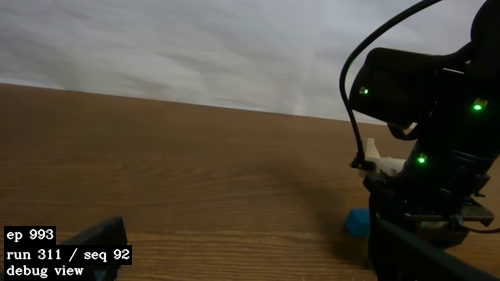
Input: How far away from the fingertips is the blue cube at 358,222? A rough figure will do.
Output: 29 centimeters
